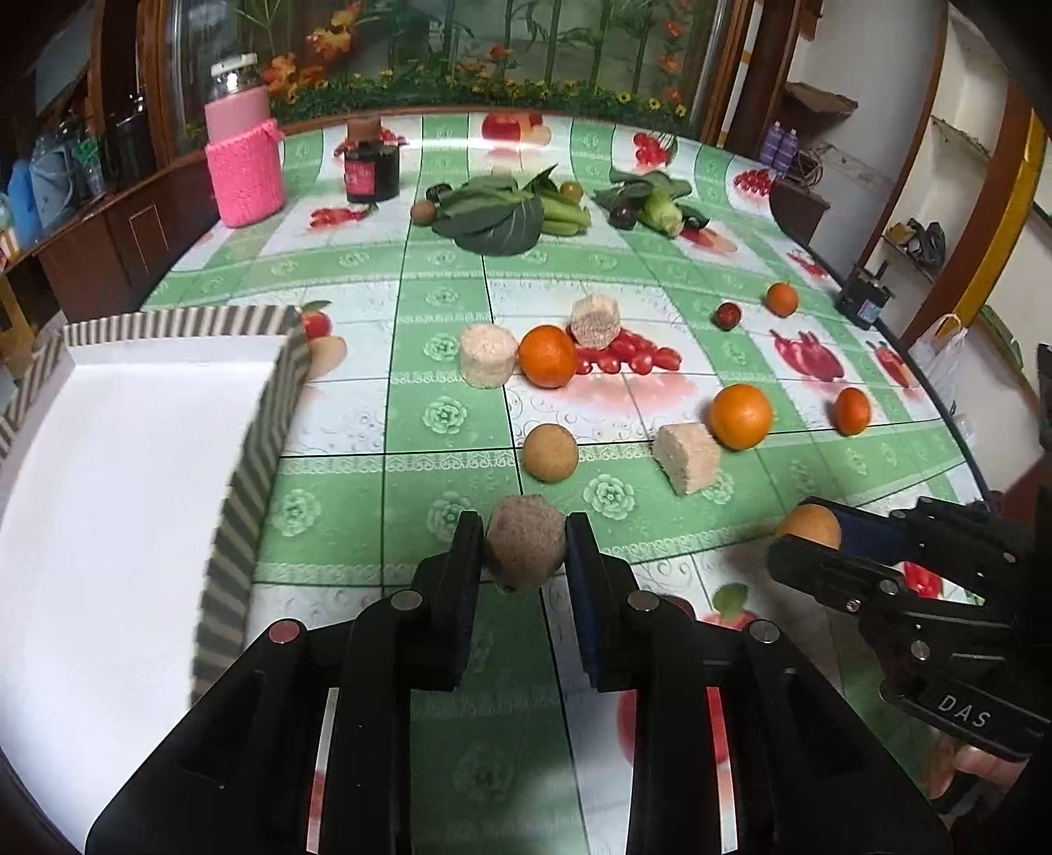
Which side of the image would the small dark red fruit at (725, 316) move toward on its way to the pink-sleeved jar at (243, 168), the left or the right?
Answer: Left.
If a person carried the dark jar at (371, 170) to the tan round fruit at (549, 452), would they be moving it farther from the camera or closer to the camera?
Answer: Closer.
Based on the image, is the tan round fruit at (549, 452) more than 1 cm across?
Answer: Yes.
Thinking about the small dark red fruit at (725, 316), would the tan round fruit at (549, 452) need to go farther away from the camera or closer to the camera to end up in the same spot?
Answer: Farther.
To reach the tan round fruit at (549, 452), does the dark jar at (371, 170) need to go left or right, judging by the image?
Answer: Right.
Seen from the camera, does the tan round fruit at (549, 452) appear closer or farther than the pink-sleeved jar at (243, 168)?
Answer: Closer.
Looking at the picture, is the dark jar at (371, 170) down or up from the small dark red fruit at (725, 316)? Just say which.
Answer: Up.
